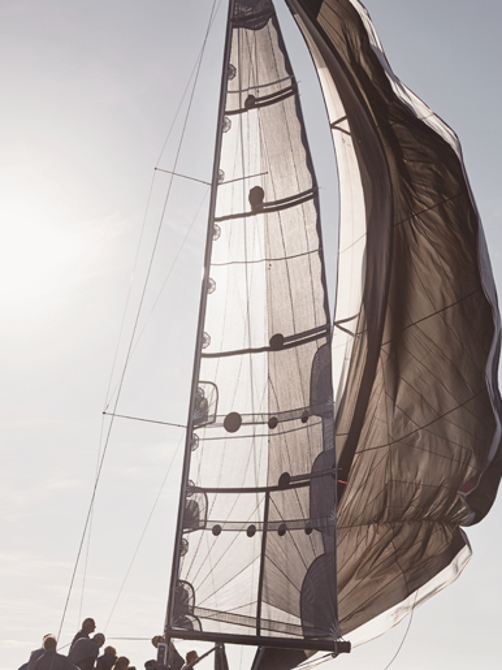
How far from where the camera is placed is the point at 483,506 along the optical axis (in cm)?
1162

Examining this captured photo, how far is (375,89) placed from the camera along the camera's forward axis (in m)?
13.1

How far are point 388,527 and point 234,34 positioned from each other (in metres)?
8.34

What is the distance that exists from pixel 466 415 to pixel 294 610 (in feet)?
12.1

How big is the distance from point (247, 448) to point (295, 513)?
116cm

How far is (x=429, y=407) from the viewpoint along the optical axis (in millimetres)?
12208

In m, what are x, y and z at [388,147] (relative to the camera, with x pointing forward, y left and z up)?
(13.24, -2.18, 2.97)

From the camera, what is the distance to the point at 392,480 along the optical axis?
12372 mm

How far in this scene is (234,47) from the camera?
13.8 meters

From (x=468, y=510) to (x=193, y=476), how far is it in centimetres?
394

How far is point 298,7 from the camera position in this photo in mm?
13868

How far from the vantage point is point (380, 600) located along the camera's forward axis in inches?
463

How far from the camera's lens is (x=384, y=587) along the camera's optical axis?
39.0 ft

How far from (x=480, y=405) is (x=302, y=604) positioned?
3.74m

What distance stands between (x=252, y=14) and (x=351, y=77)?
2.02m

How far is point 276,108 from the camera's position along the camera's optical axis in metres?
13.3

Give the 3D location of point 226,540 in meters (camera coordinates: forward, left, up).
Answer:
(11.30, 0.33, -2.84)

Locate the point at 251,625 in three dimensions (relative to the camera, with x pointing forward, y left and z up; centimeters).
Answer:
(1079, -1, -384)
